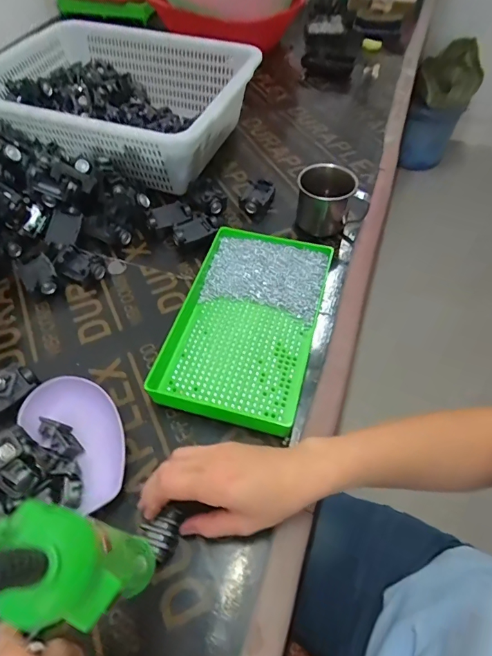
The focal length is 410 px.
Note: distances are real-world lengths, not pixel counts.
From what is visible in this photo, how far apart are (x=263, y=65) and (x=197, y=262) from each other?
1.969 ft

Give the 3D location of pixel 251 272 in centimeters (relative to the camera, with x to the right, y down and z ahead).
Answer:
(0.6, -6.8, 50.1)

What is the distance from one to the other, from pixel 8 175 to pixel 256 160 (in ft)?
1.234

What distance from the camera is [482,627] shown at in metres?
0.278

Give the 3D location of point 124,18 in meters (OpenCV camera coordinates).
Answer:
(-0.322, -0.821, 1.090)

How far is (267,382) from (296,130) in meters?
0.549

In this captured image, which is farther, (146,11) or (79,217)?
(146,11)

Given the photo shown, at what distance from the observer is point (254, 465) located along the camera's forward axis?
327 millimetres

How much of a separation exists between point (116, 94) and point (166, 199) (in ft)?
0.835

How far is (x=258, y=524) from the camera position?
32.4 cm

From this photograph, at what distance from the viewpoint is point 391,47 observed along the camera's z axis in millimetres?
1120

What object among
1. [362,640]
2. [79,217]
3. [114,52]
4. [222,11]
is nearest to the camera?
[362,640]

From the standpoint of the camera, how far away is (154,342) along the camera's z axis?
474 mm

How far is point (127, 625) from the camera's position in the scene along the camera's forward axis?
0.318 metres

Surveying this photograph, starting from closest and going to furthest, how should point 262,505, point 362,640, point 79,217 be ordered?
point 262,505, point 362,640, point 79,217

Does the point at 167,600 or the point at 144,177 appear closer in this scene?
the point at 167,600

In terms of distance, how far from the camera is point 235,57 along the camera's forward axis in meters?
0.677

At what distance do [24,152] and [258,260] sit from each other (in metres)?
0.354

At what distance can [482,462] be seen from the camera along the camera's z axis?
1.193 feet

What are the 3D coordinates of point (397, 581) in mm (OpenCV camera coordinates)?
(174, 291, 470)

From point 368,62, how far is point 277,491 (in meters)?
1.015

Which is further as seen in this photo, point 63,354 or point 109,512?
point 63,354

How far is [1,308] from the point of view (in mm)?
509
